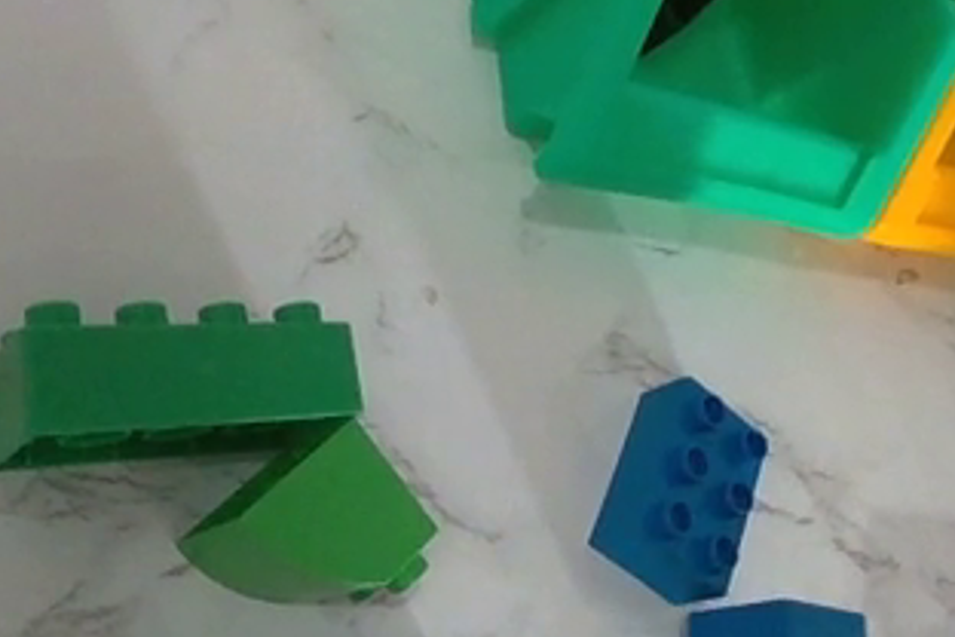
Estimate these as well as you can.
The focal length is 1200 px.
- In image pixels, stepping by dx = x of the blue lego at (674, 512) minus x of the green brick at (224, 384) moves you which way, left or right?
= right
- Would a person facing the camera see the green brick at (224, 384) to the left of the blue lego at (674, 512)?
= no
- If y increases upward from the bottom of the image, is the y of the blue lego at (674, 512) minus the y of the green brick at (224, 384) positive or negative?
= negative
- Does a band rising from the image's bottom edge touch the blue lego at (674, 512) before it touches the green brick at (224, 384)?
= yes
